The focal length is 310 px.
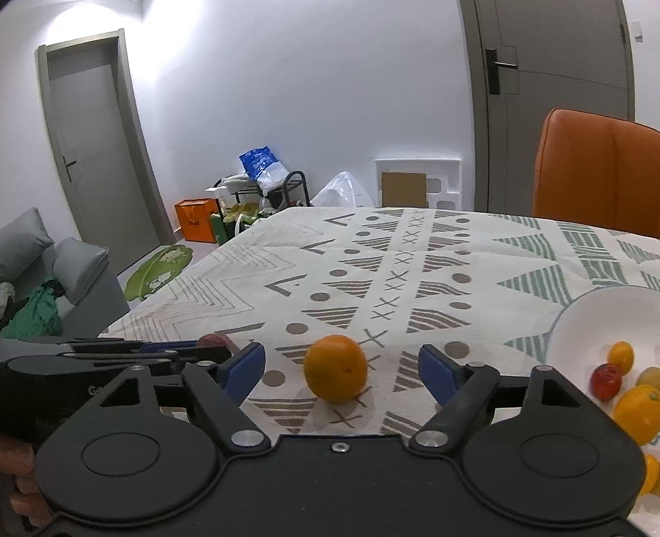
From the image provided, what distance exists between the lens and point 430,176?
4.952 feet

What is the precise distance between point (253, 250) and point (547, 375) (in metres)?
0.382

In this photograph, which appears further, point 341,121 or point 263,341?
point 341,121

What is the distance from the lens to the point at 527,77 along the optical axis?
103.7cm

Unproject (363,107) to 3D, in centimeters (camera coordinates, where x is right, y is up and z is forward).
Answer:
(17.2, 85.2, 150.0)

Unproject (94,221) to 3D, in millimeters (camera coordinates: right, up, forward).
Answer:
(-1820, 368, 1895)

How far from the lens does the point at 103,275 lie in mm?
1225

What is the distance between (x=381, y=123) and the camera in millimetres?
1506

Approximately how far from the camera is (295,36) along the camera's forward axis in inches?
55.58

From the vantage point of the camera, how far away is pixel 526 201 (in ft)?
4.377

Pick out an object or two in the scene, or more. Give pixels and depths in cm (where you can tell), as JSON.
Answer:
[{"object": "orange", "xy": [336, 367], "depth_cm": 17.9}, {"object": "white bowl", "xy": [592, 308], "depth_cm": 16.5}, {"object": "red fruit", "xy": [214, 341], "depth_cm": 20.6}, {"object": "grey sofa", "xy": [46, 264]}]

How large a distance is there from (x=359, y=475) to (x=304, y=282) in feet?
0.890

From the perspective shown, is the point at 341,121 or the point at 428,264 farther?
the point at 341,121

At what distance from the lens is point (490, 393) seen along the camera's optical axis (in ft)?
0.236

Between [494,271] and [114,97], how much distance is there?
2.796 meters

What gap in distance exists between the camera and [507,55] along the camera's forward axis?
1026 millimetres

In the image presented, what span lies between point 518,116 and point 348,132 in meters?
0.908
